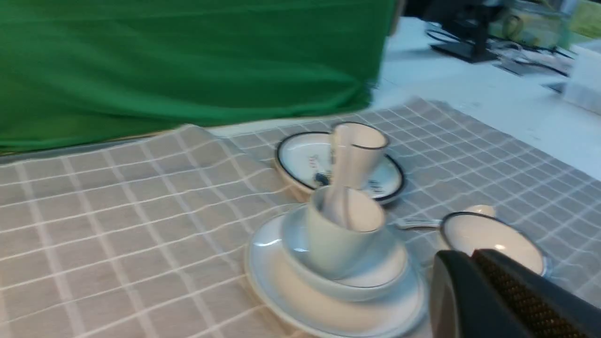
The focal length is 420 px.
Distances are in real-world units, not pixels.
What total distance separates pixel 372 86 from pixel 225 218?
496mm

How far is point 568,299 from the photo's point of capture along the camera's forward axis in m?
0.09

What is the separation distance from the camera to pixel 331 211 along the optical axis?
1.366 ft

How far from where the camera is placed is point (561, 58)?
5.230 ft

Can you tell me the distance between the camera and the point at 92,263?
0.40 metres

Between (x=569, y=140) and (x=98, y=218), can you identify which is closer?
(x=98, y=218)

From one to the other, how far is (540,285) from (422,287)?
36.1 cm

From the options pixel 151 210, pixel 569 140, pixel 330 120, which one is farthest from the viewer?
pixel 569 140

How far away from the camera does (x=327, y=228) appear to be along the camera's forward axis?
0.37m

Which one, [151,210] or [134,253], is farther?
[151,210]

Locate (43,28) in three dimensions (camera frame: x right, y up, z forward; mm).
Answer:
(-292, 164, 480)

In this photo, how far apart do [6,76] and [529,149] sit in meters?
0.86

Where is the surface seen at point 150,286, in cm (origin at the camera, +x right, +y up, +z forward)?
(-14.0, -10.3, 39.2)

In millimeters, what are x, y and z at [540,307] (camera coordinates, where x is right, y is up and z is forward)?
(50, -28, 90)

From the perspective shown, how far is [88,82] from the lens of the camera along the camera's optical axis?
0.54 m

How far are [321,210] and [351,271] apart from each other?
0.07 metres

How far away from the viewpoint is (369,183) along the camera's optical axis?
610mm

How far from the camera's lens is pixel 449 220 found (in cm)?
48.6

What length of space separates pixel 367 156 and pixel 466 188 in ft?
0.71

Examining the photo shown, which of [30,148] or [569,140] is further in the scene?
[569,140]

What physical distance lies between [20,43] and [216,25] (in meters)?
0.24

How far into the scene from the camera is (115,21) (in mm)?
521

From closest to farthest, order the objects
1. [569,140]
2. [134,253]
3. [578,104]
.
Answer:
[134,253], [569,140], [578,104]
